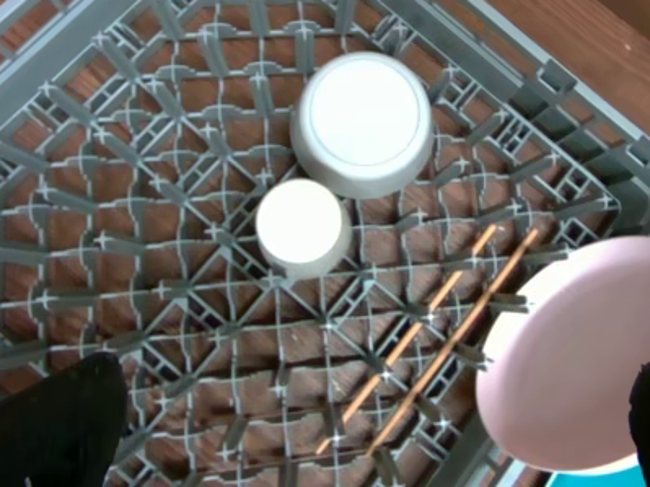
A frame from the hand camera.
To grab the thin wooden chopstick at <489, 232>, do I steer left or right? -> right
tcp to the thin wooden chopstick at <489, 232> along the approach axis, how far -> 34.1 cm
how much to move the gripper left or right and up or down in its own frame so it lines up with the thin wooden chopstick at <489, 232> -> right: 9.7 cm, down: 16.6 cm
